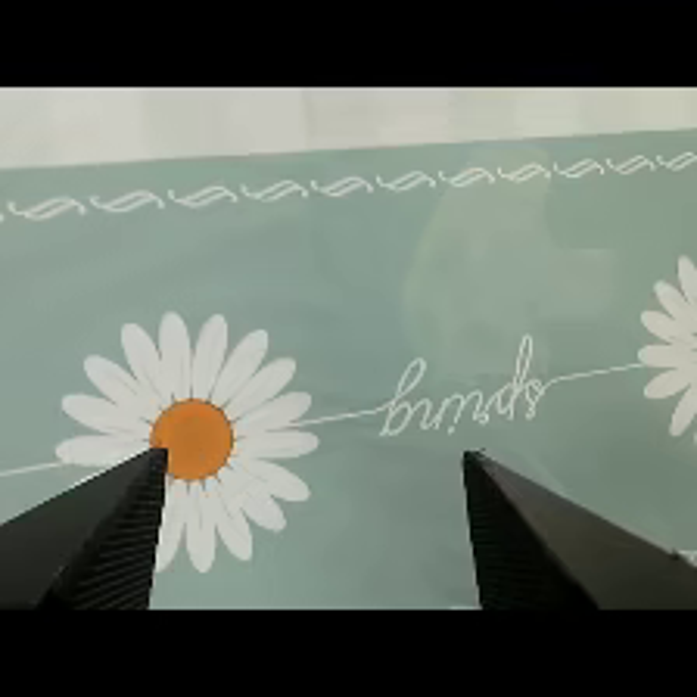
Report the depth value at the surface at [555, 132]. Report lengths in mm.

422 millimeters

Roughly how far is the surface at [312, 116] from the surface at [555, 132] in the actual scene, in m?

0.143 meters

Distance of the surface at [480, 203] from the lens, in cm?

40.6 centimeters

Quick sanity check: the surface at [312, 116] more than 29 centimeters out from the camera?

yes

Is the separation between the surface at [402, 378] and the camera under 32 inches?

yes

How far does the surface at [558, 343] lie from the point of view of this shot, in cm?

41.9 centimeters

